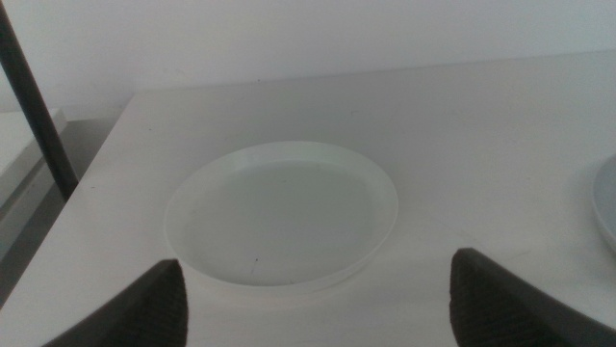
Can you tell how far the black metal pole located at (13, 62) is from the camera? About 14.2 inches.
